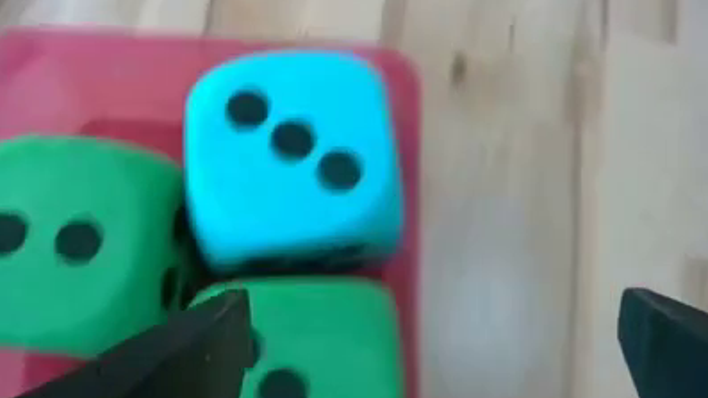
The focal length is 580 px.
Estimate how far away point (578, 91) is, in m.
0.327
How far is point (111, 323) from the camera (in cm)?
19.6
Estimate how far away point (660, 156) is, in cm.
31.9
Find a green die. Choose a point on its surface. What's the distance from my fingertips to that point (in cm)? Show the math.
Where the fingertips would meet: at (439, 309), depth ≈ 11.0 cm
Green die: at (57, 272), depth ≈ 19.6 cm
Ahead = object depth - fingertip depth = 19.6 - 11.0 = 8.6 cm
Right of the fingertips ≈ -12.2 cm
Down from the fingertips ≈ 0.3 cm
Straight-line distance = √(ahead² + right² + down²) = √(8.6² + (-12.2)² + 0.3²) = 14.9 cm
